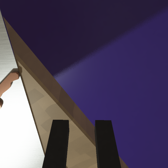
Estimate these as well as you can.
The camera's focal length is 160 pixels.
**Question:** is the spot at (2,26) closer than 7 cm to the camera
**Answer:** No

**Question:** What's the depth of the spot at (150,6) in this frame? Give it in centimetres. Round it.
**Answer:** 66

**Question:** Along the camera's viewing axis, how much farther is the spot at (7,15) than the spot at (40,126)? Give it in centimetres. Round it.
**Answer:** 51

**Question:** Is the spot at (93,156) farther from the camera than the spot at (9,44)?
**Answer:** Yes

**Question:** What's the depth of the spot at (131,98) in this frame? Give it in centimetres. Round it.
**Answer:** 88

